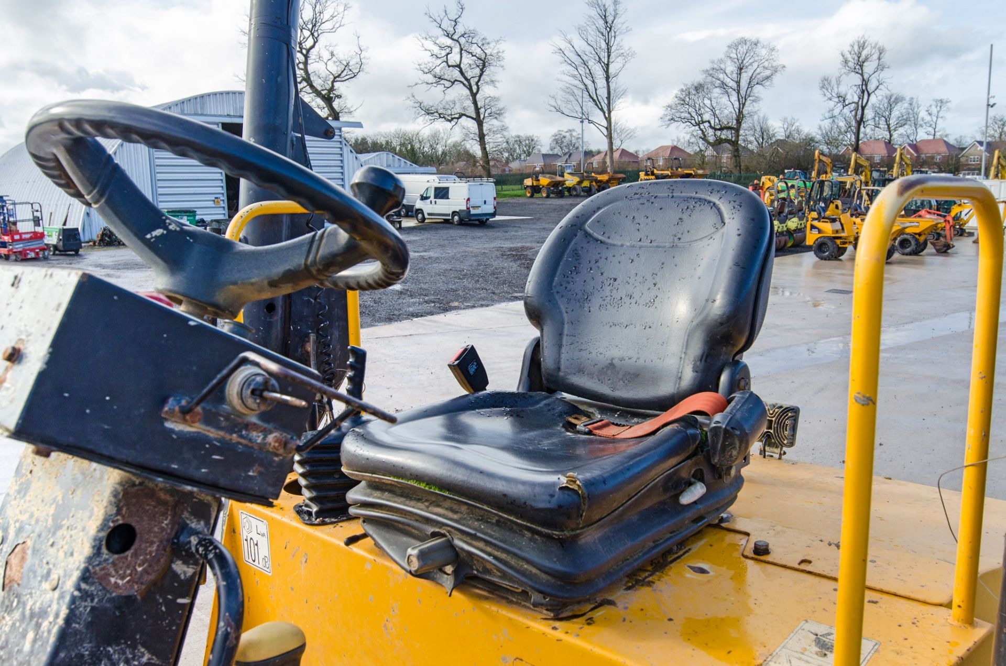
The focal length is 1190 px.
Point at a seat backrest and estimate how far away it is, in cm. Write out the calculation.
Position in the image: (651, 290)
Opposite edges: (542, 370), (764, 207)
Apparent size = √((764 - 542)² + (370 - 207)²) = 275 px
Real size ≈ 45.5 cm
Depth = focal length · real size / apparent size = 1190 · 45.5 / 275 = 196.9 cm
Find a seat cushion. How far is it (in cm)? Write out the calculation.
Position in the image: (514, 458)
Opposite edges: (342, 446), (692, 452)
Apparent size = √((692 - 342)² + (452 - 446)²) = 350 px
Real size ≈ 47.4 cm
Depth = focal length · real size / apparent size = 1190 · 47.4 / 350 = 161.2 cm
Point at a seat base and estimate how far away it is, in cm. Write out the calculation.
Position in the image: (531, 546)
Opposite edges: (374, 540), (718, 519)
Apparent size = √((718 - 374)² + (540 - 519)²) = 345 px
Real size ≈ 44.7 cm
Depth = focal length · real size / apparent size = 1190 · 44.7 / 345 = 154.2 cm
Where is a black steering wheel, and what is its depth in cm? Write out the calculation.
Position in the image: (203, 251)
Opposite edges: (25, 145), (405, 269)
Apparent size = √((405 - 25)² + (269 - 145)²) = 400 px
Real size ≈ 40.5 cm
Depth = focal length · real size / apparent size = 1190 · 40.5 / 400 = 120.5 cm
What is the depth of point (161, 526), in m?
1.187
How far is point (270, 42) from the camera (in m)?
2.065
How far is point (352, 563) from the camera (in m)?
1.663
